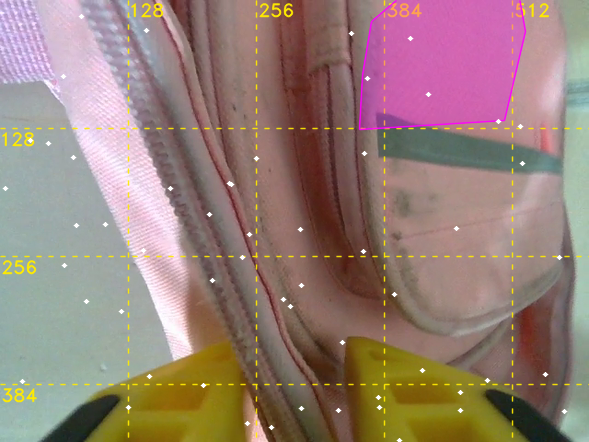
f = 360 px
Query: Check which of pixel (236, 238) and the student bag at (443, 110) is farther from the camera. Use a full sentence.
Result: Comparing how far pixel (236, 238) and the student bag at (443, 110) are from the camera, the farther is the student bag at (443, 110).
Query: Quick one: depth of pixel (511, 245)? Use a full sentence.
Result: Along the camera's viewing axis, pixel (511, 245) is 5.7 in out.
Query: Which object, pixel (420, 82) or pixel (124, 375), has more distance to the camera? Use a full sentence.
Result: Depth comparison of pixel (420, 82) and pixel (124, 375): the farther is pixel (124, 375).
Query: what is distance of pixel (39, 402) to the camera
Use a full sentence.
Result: The range from the camera to pixel (39, 402) is 4.2 in.
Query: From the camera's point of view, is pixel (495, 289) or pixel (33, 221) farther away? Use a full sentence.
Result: Comparing pixel (33, 221) with pixel (495, 289), the object at greater depth is pixel (495, 289).
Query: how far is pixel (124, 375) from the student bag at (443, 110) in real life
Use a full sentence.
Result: The 3D distance between the student bag at (443, 110) and pixel (124, 375) comes to 5.5 in.
